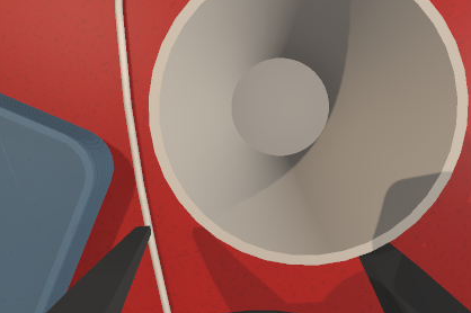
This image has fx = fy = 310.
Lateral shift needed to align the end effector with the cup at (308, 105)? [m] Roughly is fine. 0.04 m to the right
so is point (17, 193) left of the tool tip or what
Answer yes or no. yes
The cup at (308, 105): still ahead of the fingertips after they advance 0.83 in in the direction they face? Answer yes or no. yes
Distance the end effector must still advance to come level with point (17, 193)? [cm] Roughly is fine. about 4 cm
